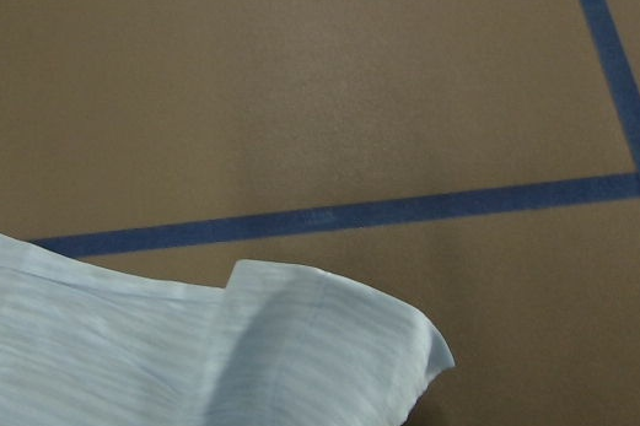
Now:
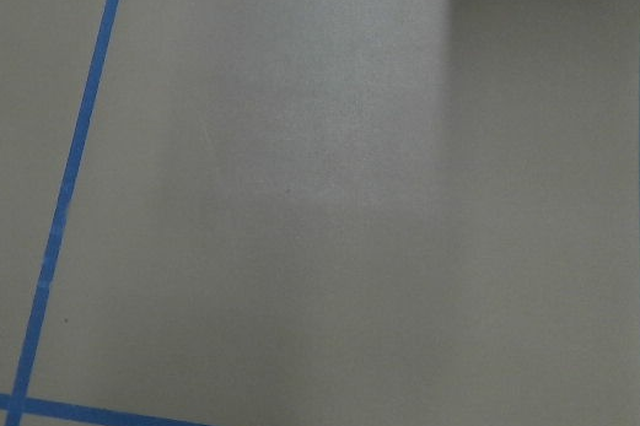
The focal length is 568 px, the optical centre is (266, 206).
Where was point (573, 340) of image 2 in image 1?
[473, 13]
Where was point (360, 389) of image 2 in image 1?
[174, 151]
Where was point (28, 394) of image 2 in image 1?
out of view
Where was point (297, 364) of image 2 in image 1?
[84, 142]
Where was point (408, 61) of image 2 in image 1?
out of view
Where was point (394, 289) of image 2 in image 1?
[210, 21]
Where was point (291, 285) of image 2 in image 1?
[73, 53]
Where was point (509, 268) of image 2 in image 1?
out of view
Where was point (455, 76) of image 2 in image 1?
out of view
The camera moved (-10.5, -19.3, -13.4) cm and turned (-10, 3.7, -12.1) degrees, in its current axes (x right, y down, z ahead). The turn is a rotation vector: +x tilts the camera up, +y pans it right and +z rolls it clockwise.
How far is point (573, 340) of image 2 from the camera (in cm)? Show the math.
In image 1: (473, 13)
Lens distortion: small
Without the rotation = (473, 13) rotated by (10, -3.7, 12.1) degrees = (493, -51)
Parallax in y = -51 - 340 = -391 px
Pixels from centre = -51 - 206 = -257 px
Depth = (focal length * move down - pixels from centre * move ahead) / parallax = (568 * (-19.3) - (-257) * (-13.4)) / (-391) = (-10962.4 - 3443.8) / (-391) = -14406.2 / (-391) = 36.8 cm
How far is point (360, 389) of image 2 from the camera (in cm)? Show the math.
In image 1: (174, 151)
Lens distortion: small
Without the rotation = (174, 151) rotated by (10, -3.7, 12.1) degrees = (157, 24)
Parallax in y = 24 - 389 = -365 px
Pixels from centre = 24 - 206 = -182 px
Depth = (focal length * move down - pixels from centre * move ahead) / parallax = (568 * (-19.3) - (-182) * (-13.4)) / (-365) = (-10962.4 - 2438.8) / (-365) = -13401.2 / (-365) = 36.7 cm
